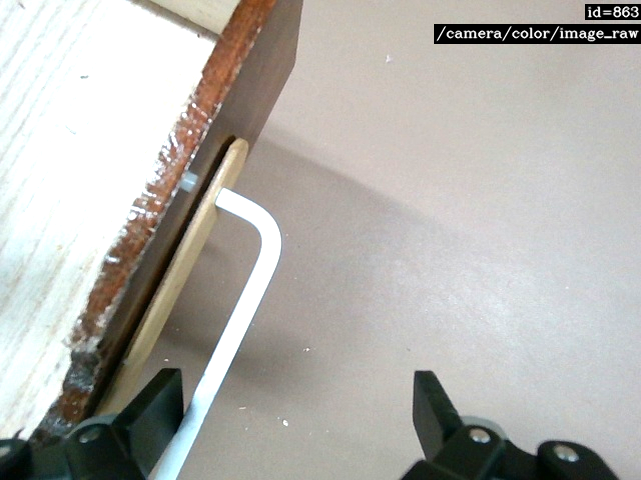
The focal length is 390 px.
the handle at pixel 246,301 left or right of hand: Left
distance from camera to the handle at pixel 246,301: 142 mm
